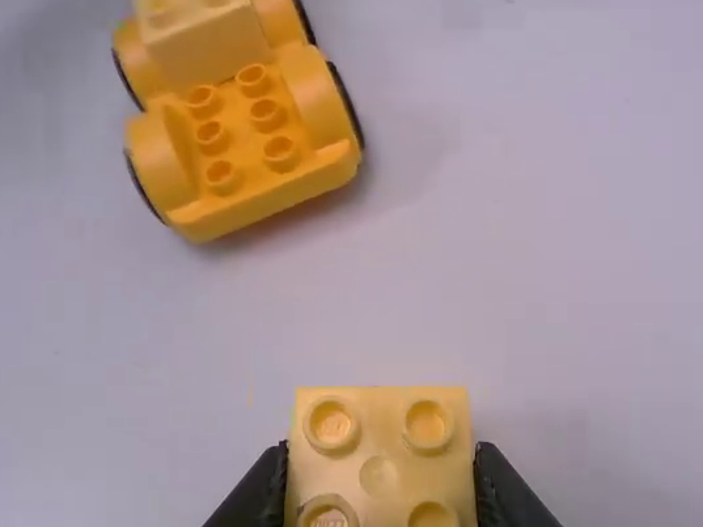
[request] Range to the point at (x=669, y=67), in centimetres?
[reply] 15.0 cm
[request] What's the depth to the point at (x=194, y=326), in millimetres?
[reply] 141 mm
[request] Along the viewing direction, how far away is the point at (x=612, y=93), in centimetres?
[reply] 14.9 cm
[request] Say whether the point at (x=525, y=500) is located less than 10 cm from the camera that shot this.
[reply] yes
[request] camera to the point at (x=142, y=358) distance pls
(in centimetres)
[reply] 13.9 cm
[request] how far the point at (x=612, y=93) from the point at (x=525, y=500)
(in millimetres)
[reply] 128 mm
